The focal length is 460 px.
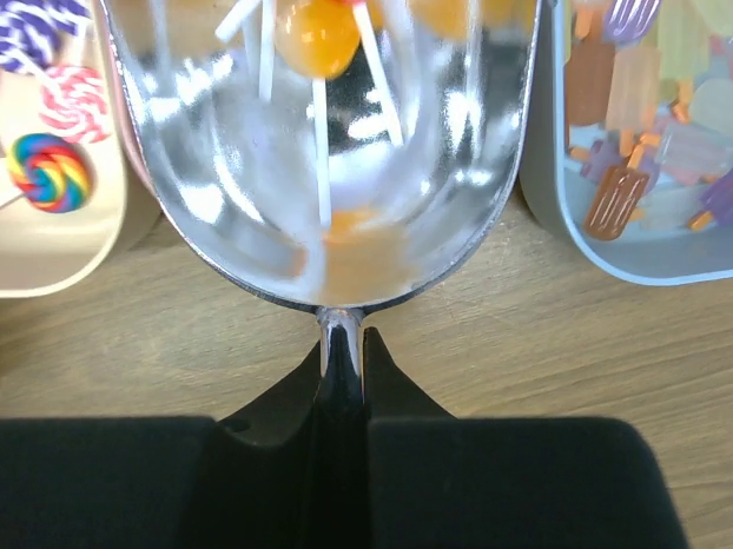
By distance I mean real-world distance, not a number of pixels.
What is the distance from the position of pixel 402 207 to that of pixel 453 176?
15 mm

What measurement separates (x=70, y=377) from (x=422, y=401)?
6.92 inches

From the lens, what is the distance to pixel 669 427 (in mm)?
210

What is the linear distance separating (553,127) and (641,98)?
0.168 ft

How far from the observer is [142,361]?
0.194 metres

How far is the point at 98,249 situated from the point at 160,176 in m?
0.070

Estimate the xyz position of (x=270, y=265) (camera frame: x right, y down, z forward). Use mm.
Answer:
(-23, -2, 112)

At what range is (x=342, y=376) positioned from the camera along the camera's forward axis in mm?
103

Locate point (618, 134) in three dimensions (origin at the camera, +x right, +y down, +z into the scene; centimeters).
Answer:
(8.8, -4.9, 16.0)

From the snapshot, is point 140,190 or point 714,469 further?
point 714,469

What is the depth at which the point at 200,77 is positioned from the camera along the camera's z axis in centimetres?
10.2

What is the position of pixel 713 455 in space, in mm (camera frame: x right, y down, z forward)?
(166, 86, 216)

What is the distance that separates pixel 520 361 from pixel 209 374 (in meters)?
0.134

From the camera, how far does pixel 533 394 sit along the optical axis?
203 millimetres

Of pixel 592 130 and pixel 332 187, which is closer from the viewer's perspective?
pixel 332 187

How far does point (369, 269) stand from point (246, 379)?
0.109 m

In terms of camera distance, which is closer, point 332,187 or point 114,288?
point 332,187

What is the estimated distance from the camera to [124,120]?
0.404 feet

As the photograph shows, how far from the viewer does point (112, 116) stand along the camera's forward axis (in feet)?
0.402

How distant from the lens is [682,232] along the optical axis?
0.171 meters

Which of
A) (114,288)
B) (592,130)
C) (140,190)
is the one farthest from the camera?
(114,288)

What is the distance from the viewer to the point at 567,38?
152 millimetres

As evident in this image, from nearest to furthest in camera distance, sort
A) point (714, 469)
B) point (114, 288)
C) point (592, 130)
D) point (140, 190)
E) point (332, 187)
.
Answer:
1. point (332, 187)
2. point (140, 190)
3. point (592, 130)
4. point (114, 288)
5. point (714, 469)
